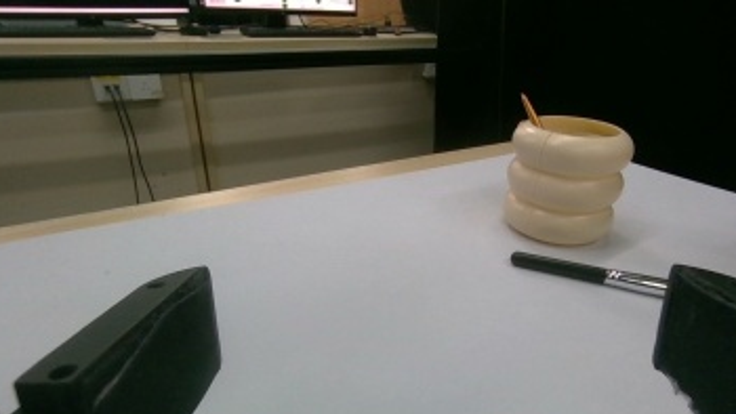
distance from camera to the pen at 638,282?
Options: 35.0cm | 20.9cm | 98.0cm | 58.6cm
35.0cm

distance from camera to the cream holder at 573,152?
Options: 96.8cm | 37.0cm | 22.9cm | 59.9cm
37.0cm

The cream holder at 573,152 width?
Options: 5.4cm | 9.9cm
9.9cm

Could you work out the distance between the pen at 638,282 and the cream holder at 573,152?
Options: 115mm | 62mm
115mm

